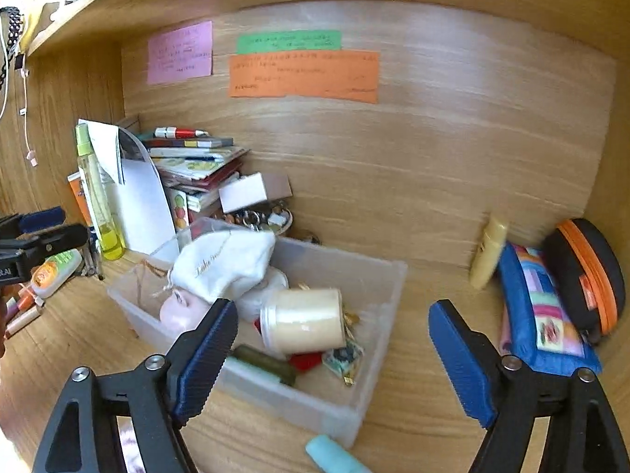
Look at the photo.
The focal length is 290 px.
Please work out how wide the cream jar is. 6.8 centimetres
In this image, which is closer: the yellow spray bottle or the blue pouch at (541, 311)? The blue pouch
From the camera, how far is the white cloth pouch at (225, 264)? 27.4 centimetres
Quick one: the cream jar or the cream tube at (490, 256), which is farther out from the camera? The cream tube
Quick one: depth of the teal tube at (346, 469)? 15.5 centimetres
